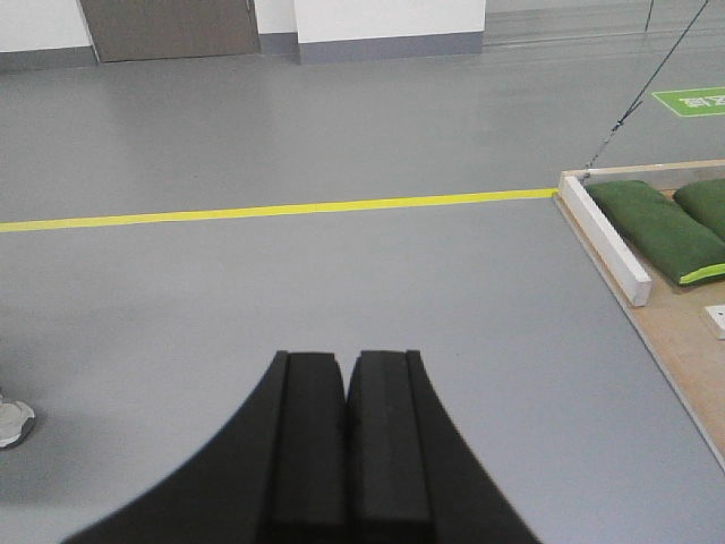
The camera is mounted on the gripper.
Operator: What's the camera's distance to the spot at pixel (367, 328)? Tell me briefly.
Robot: Estimated at 1.37 meters.
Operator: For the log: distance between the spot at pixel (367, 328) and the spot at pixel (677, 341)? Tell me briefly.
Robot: Close to 0.69 meters.
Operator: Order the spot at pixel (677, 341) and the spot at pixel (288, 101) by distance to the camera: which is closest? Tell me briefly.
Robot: Should be the spot at pixel (677, 341).
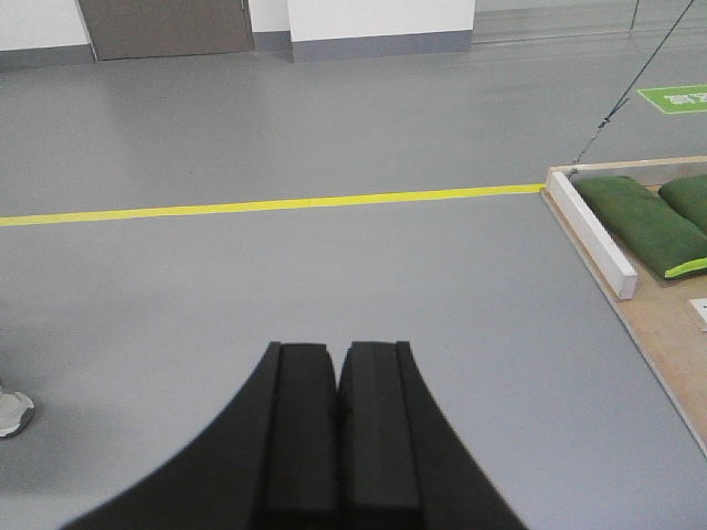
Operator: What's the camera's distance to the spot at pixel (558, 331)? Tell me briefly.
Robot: Estimated at 1.29 meters.
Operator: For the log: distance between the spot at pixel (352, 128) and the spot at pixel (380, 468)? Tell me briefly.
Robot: Close to 2.28 meters.
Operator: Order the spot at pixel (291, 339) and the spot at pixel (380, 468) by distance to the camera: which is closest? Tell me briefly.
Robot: Should be the spot at pixel (380, 468).
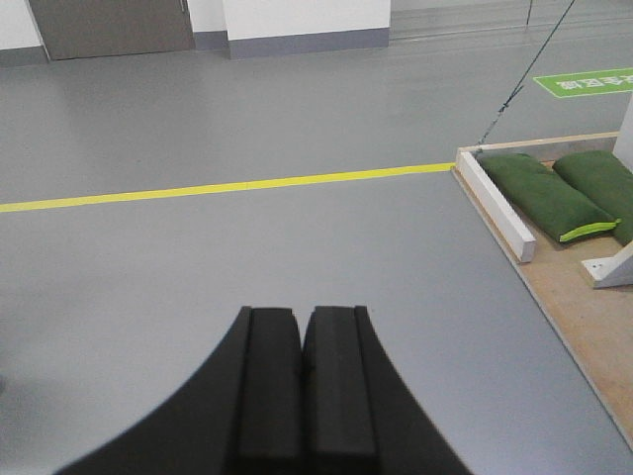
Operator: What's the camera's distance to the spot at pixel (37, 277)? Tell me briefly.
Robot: Estimated at 1.50 meters.
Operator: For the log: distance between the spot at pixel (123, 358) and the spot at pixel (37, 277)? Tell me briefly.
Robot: Close to 0.48 meters.
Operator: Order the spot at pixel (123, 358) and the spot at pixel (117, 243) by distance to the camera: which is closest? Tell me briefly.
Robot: Should be the spot at pixel (123, 358).
